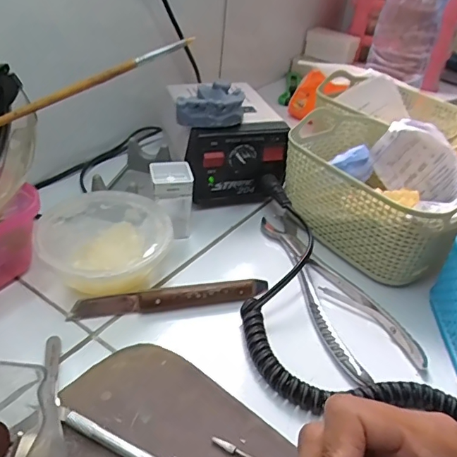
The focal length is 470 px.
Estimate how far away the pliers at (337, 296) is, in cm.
38.4
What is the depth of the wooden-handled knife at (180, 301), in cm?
35.6
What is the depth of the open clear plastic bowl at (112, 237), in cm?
37.4
